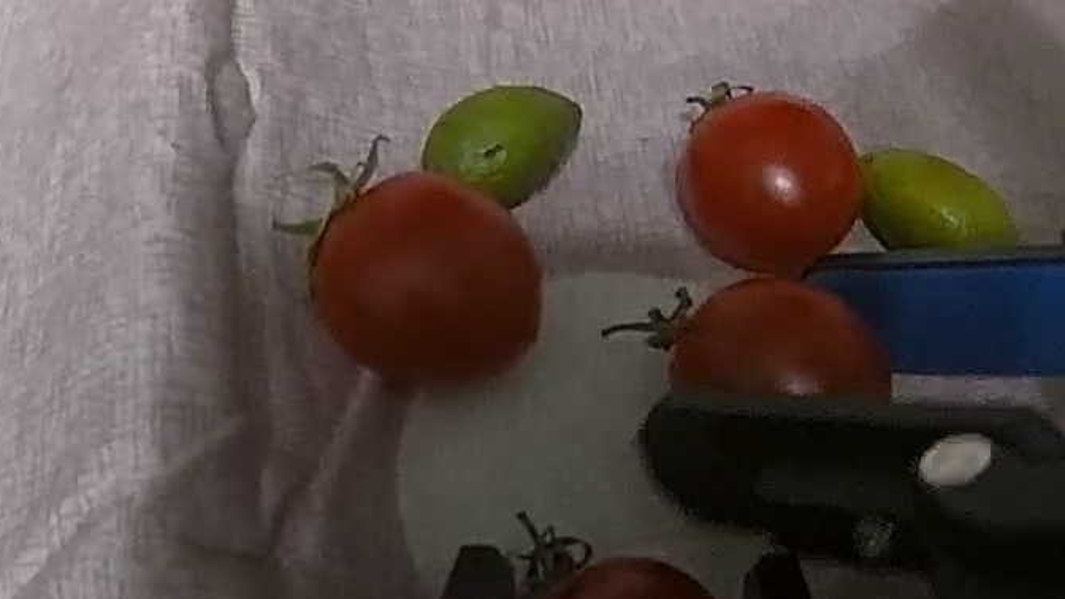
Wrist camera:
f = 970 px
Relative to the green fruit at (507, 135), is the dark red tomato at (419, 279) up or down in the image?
down
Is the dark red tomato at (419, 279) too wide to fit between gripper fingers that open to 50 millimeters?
no
